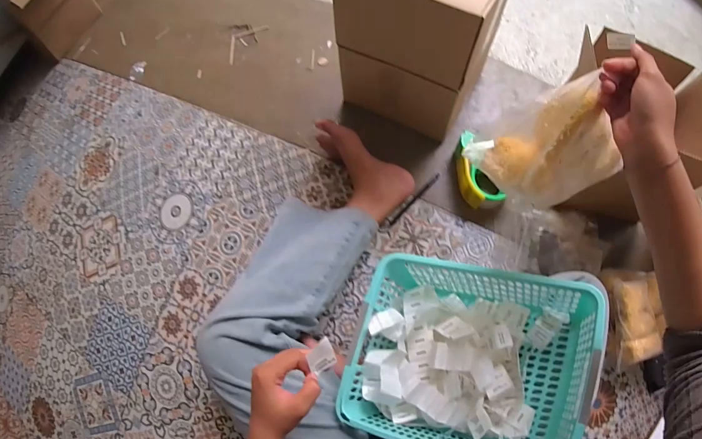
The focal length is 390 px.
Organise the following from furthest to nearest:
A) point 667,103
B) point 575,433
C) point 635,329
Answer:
point 635,329
point 575,433
point 667,103

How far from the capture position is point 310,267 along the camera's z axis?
573 millimetres

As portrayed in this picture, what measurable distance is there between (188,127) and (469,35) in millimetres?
628

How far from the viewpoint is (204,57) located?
0.87m

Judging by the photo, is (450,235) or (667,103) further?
(450,235)

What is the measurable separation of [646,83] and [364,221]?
18.44 inches

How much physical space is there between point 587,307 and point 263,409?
0.41 meters

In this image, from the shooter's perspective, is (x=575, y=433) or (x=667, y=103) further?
(x=575, y=433)

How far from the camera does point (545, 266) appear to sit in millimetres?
630

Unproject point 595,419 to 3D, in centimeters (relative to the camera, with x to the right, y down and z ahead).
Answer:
(44.4, 37.8, 53.9)

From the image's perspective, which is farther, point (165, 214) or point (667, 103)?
point (165, 214)

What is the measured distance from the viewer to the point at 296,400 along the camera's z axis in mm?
342

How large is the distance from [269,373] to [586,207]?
2.062 feet

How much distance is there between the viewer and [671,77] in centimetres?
48.7

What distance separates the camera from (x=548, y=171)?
34.3cm

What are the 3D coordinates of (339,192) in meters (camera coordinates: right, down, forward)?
(-0.023, -0.051, 0.722)

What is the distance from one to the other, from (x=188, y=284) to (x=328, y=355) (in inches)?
16.26

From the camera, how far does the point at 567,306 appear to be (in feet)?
1.52

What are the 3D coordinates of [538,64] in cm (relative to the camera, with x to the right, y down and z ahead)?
(47.0, -41.4, 85.7)

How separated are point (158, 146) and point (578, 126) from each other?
815mm

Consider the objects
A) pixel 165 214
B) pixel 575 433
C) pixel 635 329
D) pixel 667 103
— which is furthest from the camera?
pixel 165 214

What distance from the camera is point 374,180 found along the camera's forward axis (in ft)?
2.14

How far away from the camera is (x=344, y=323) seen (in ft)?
2.10
